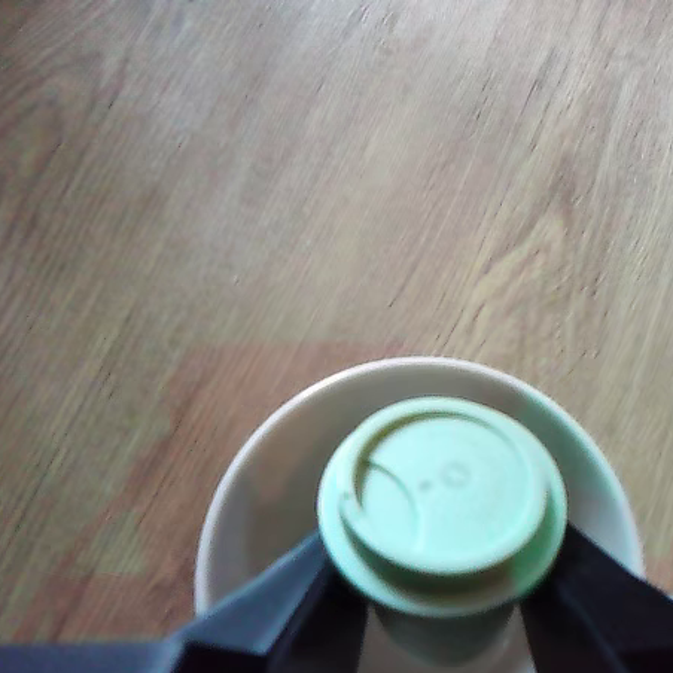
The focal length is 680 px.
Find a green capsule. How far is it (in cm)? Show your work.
Position in the image: (439, 498)
Endpoints: (355, 428), (522, 595)
Span in the image = sqrt((522 - 355)**2 + (595 - 428)**2) = 236 px
True span ~ 3.3 cm
Distance = focal length * true span / span in the image = 680 * 3.3 / 236 = 9.5 cm
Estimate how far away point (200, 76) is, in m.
0.275
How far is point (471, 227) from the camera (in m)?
0.247
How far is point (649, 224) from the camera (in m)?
0.247
